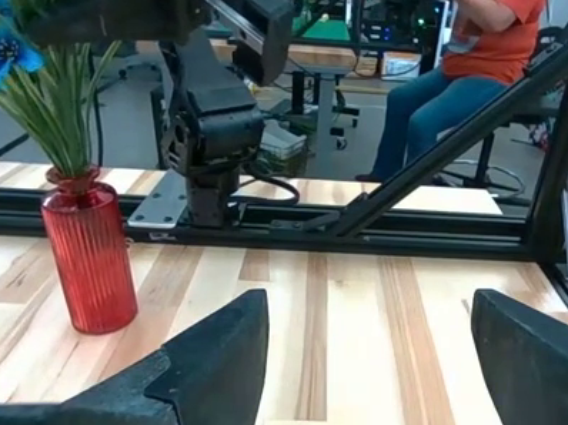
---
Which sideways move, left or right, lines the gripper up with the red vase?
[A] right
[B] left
[B]
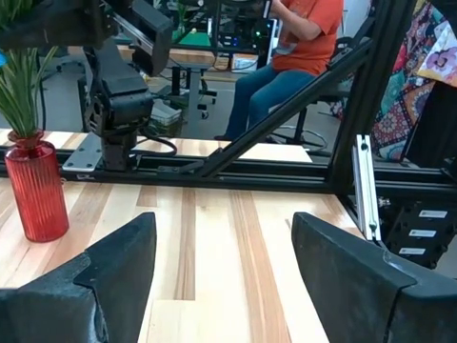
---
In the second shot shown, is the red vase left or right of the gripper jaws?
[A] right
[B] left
[B]
